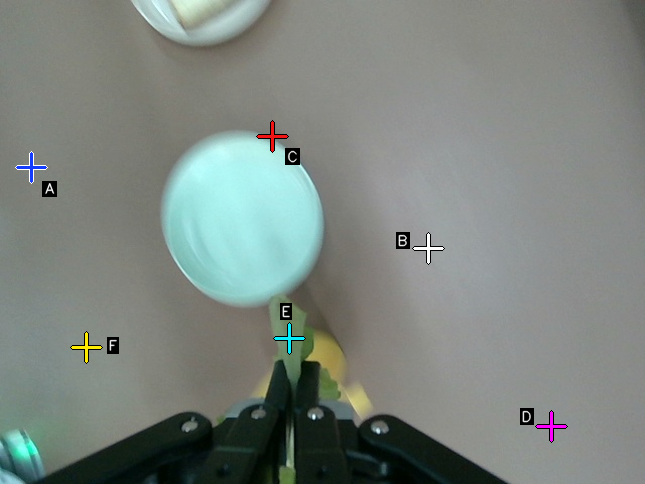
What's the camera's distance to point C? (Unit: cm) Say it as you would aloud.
forty-eight centimetres
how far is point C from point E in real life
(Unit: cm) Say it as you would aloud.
thirty-seven centimetres
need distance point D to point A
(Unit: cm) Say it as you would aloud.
seventy-five centimetres
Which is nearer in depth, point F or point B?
point B
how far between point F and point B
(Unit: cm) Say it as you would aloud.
forty-eight centimetres
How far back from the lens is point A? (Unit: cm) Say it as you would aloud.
fifty-four centimetres
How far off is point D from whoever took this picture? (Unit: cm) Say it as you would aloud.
forty-four centimetres
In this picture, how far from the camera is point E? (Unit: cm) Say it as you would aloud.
fifteen centimetres
